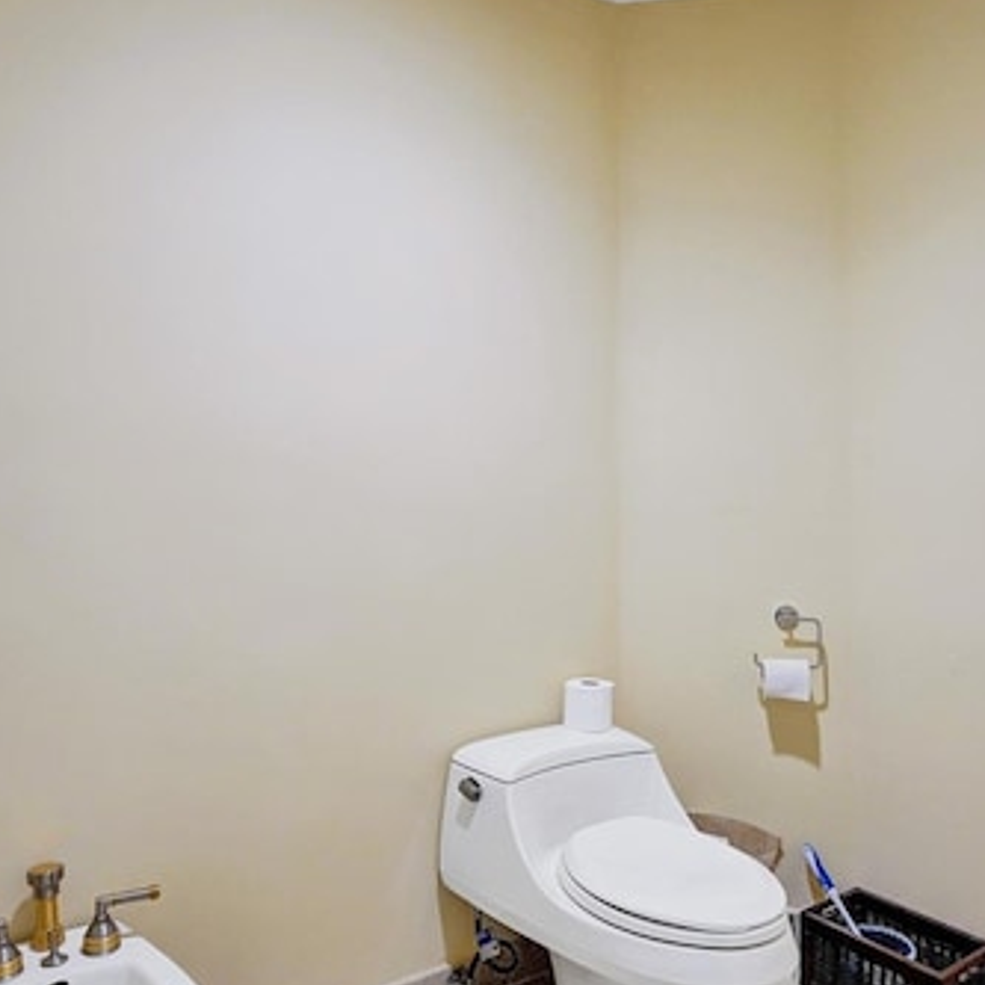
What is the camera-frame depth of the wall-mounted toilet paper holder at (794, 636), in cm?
213.9
